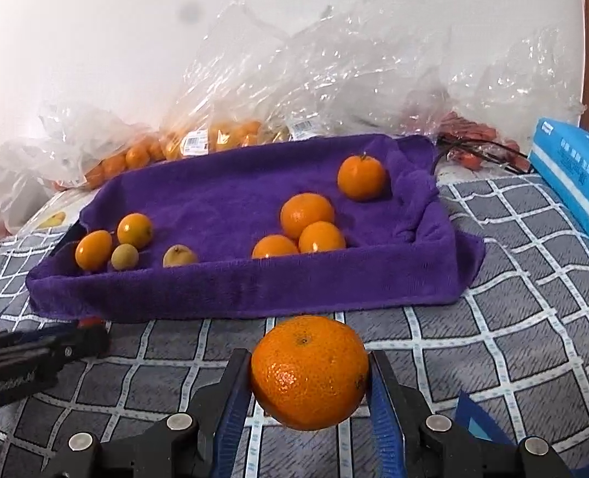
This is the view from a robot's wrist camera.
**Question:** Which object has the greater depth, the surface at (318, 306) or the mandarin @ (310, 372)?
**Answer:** the surface at (318, 306)

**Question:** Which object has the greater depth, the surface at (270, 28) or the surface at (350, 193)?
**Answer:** the surface at (270, 28)

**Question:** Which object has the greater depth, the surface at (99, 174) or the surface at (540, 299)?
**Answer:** the surface at (99, 174)

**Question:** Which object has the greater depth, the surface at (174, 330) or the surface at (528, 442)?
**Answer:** the surface at (174, 330)

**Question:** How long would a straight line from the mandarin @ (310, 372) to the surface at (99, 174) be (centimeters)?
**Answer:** 50.5 centimetres

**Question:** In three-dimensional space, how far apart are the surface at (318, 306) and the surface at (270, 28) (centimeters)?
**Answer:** 37.5 centimetres

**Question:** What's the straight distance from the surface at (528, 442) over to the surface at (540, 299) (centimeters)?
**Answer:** 14.3 centimetres

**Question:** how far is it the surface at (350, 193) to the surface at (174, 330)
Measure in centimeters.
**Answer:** 18.3 centimetres

